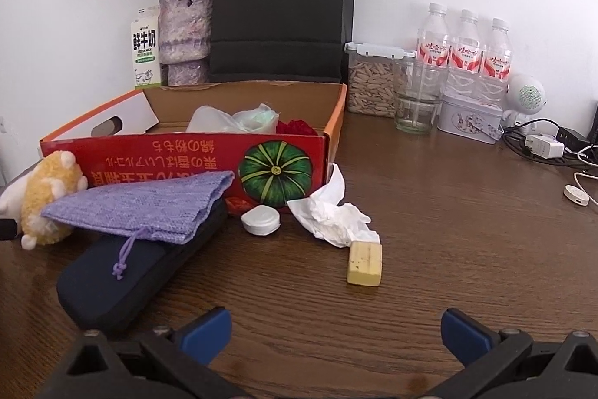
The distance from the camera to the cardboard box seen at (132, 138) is 22.3 cm.
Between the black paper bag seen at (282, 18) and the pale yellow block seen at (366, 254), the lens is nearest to the pale yellow block.
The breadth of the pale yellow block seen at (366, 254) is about 2.1 cm.
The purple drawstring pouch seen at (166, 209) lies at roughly 18.3 cm from the camera.
